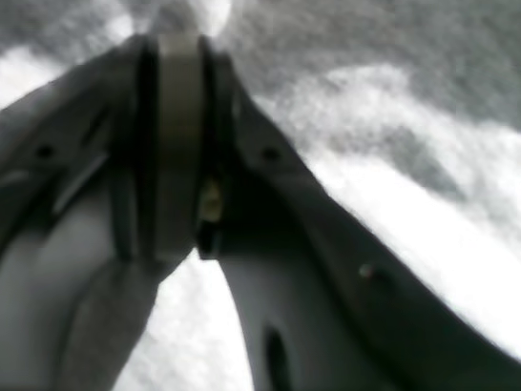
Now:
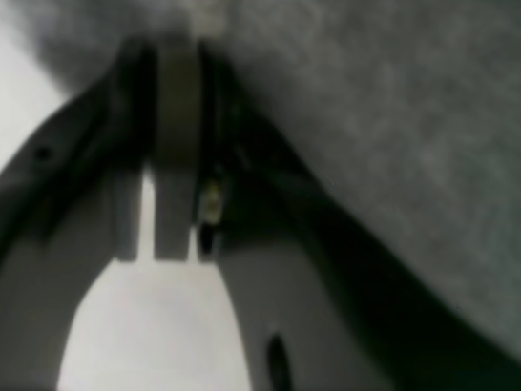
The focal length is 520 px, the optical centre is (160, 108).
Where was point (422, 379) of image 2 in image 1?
on the gripper
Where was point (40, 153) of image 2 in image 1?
on the gripper
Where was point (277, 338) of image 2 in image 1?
on the gripper
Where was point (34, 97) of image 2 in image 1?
out of view
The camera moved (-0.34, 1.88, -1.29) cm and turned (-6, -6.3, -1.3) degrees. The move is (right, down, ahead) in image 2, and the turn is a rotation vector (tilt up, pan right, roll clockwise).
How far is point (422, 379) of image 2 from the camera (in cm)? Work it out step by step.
In image 1: it moves with the camera, so can't triangulate
Estimated depth ≈ 5.0 cm
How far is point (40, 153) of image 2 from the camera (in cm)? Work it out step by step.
In image 1: it moves with the camera, so can't triangulate
Estimated depth ≈ 8.6 cm
